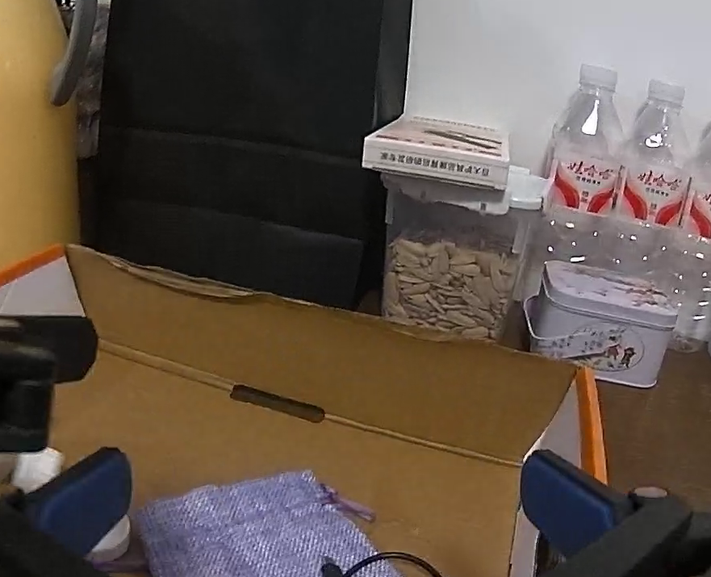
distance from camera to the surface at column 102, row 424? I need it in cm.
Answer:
~30.9 cm
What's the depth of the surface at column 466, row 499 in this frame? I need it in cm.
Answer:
~28.9 cm
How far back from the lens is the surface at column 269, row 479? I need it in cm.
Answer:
~27.2 cm
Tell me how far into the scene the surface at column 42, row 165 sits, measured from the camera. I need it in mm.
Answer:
~399 mm
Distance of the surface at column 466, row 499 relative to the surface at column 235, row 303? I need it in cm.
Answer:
~16.6 cm
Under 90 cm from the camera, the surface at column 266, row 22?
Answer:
Yes
